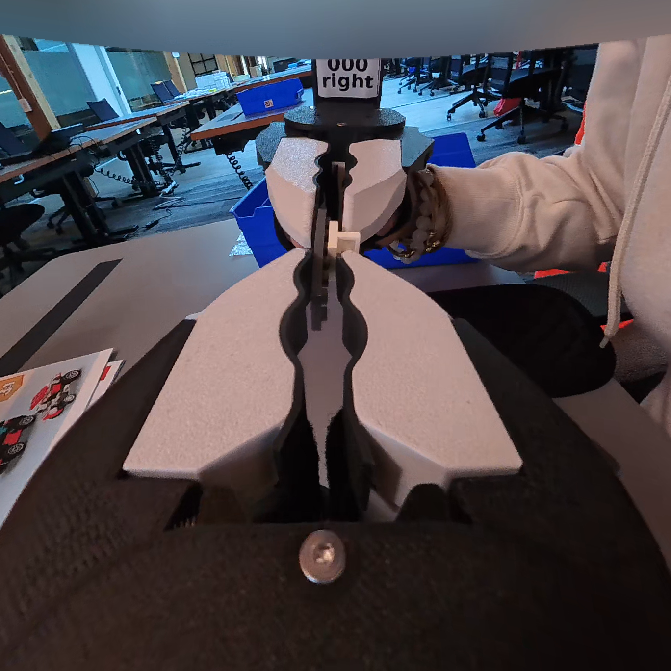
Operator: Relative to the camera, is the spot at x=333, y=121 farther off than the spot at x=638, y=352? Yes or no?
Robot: no
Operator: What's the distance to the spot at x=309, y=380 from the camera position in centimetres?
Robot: The depth is 34.3 cm.
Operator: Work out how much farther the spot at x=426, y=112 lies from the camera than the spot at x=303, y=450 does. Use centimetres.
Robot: Roughly 400.3 cm farther from the camera.
